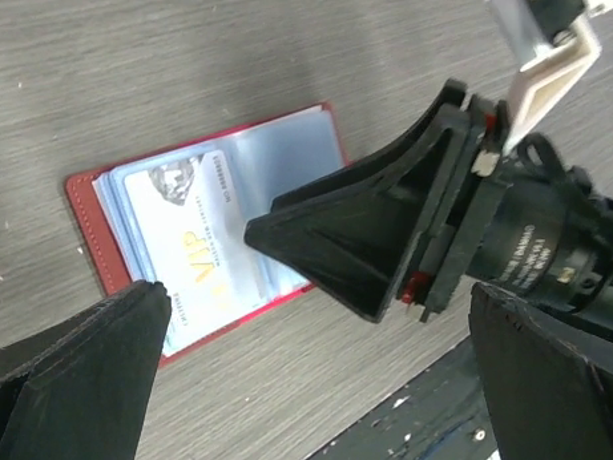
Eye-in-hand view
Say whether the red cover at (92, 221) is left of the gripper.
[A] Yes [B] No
[A] Yes
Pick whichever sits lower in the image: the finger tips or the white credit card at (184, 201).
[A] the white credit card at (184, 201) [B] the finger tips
[B] the finger tips
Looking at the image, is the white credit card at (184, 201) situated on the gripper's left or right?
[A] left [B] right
[A] left
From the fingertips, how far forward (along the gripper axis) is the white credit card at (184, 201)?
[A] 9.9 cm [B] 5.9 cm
[A] 9.9 cm
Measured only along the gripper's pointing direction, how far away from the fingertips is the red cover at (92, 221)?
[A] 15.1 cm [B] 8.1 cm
[B] 8.1 cm
